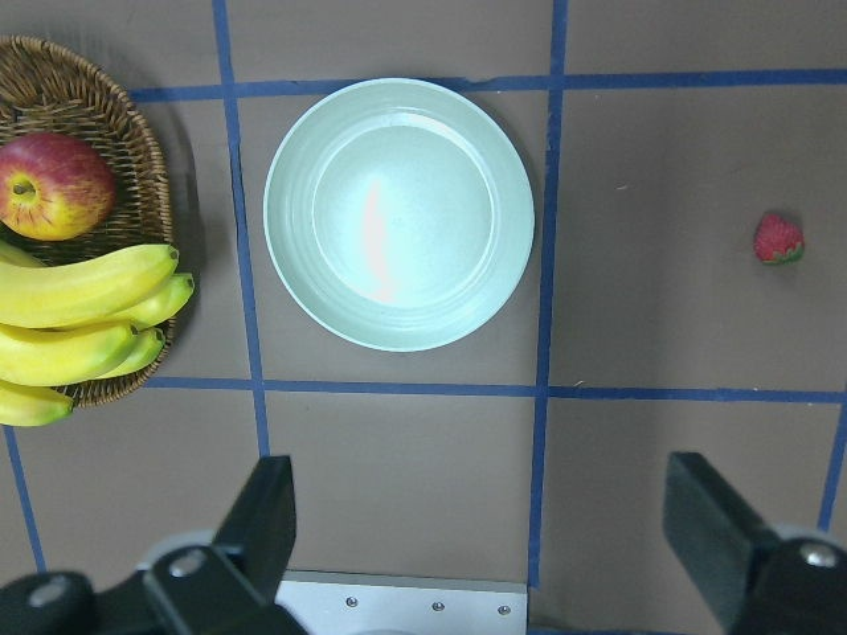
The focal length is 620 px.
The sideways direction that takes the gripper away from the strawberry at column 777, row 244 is left.
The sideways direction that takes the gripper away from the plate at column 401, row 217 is right.
